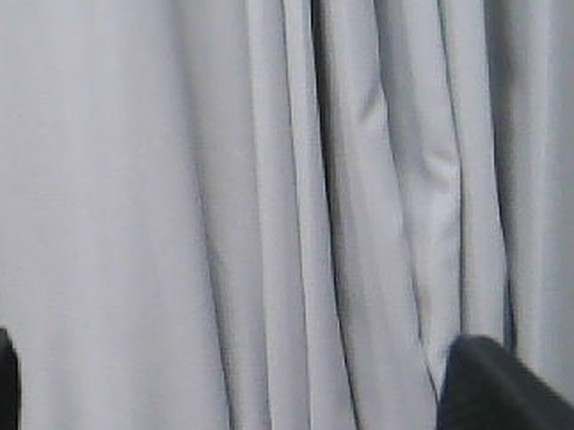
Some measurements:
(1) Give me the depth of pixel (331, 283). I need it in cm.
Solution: around 72.1 cm
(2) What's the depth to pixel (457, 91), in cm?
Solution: around 71.3 cm
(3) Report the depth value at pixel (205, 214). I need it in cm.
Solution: around 73.5 cm
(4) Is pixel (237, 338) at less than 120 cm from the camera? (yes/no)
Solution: yes
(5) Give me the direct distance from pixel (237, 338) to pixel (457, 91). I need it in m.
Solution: around 0.274 m
